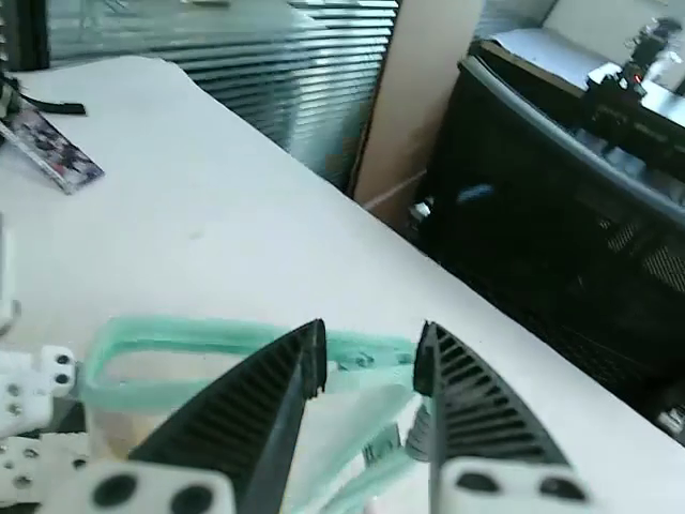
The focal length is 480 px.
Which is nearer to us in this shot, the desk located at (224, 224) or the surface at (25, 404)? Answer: the surface at (25, 404)
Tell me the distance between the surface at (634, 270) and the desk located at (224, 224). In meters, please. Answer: 0.457 meters
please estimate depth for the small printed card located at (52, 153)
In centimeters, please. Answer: 48.7 centimeters
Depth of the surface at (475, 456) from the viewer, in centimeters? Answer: 8.4 centimeters
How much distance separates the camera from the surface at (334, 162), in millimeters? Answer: 1349 millimeters
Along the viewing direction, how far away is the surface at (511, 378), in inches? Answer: 18.8 inches
